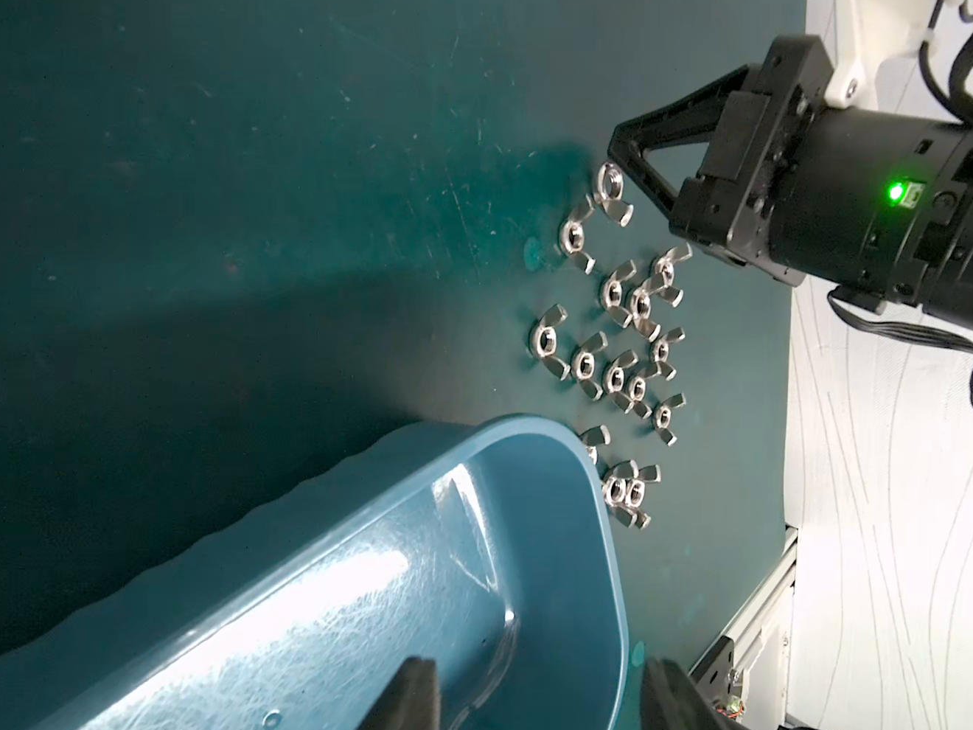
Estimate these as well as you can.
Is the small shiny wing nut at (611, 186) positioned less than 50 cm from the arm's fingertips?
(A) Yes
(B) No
(A) Yes
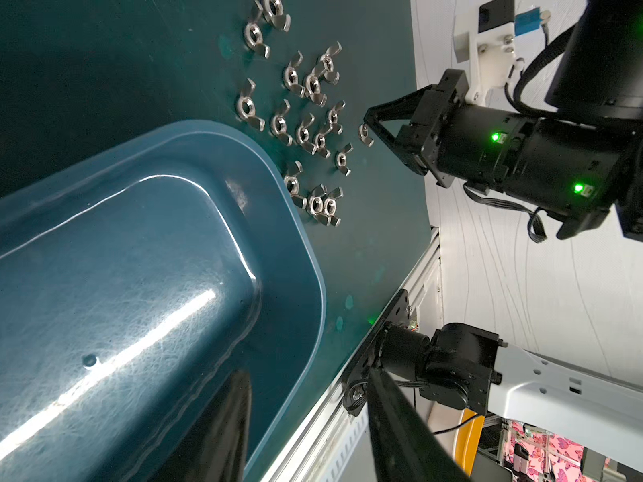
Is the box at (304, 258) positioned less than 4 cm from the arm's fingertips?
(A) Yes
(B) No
(B) No
